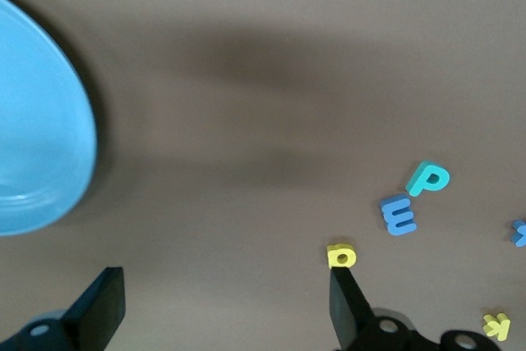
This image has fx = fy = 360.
For alignment with the blue plate seen at (7, 117), how much vertical motion in the tool frame does the gripper need?
[A] 0.070 m down
[B] 0.070 m up
B
Tell me whether the jaws would still fall short of the blue plate seen at (7, 117) once pushed 0.047 m along their axis.
[A] Yes
[B] No
A
State the lateral offset of the blue plate seen at (7, 117) with respect to the gripper tips.
[A] 0.171 m to the right
[B] 0.171 m to the left
B
